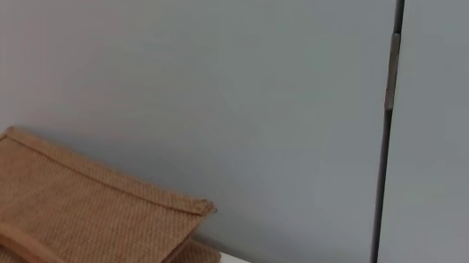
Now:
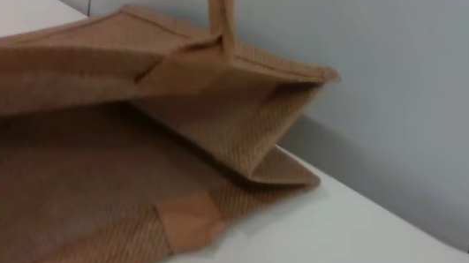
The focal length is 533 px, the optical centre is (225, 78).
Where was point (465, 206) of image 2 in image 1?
[350, 246]
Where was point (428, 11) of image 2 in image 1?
[260, 64]
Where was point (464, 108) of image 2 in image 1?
[317, 148]
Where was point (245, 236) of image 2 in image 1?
out of view
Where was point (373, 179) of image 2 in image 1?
[265, 243]
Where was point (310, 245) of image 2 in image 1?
out of view
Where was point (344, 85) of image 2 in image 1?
[213, 154]
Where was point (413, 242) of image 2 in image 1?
out of view
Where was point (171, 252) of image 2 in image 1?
out of view
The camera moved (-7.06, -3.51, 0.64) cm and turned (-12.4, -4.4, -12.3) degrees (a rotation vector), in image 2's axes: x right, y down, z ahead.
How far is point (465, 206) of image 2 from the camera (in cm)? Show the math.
In image 1: (350, 246)
Lens distortion: small
Corrected for the turn = (350, 246) rotated by (12.4, 4.4, 12.3) degrees = (361, 154)
Disparity in x = 361 - 465 = -104 px
Pixels from centre = 361 - 225 = 136 px
Depth = (focal length · move right - pixels from centre · move ahead) / disparity = (533 · (-7.06) - 136 · 0.64) / (-104) = (-3762.98 - 87.04) / (-104) = -3850.02 / (-104) = 37.0 cm
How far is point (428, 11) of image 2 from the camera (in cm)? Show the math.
In image 1: (260, 64)
Lens distortion: small
Corrected for the turn = (260, 64) rotated by (12.4, 4.4, 12.3) degrees = (318, -41)
Disparity in x = 318 - 428 = -110 px
Pixels from centre = 318 - 225 = 93 px
Depth = (focal length · move right - pixels from centre · move ahead) / disparity = (533 · (-7.06) - 93 · 0.64) / (-110) = (-3762.98 - 59.52) / (-110) = -3822.5 / (-110) = 34.8 cm
